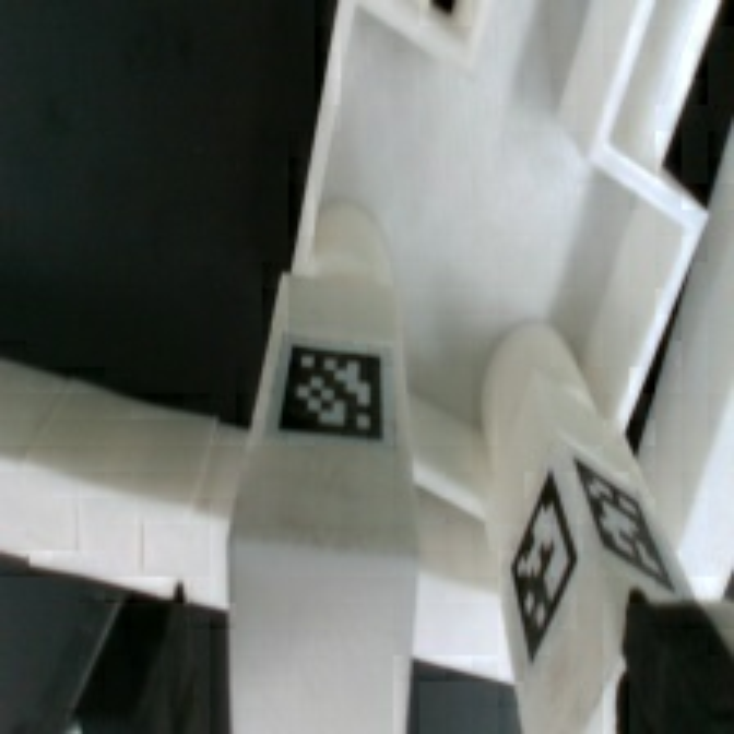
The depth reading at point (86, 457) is 168 mm.
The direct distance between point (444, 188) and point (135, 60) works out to 98 mm.
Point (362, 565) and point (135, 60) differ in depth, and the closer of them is point (362, 565).
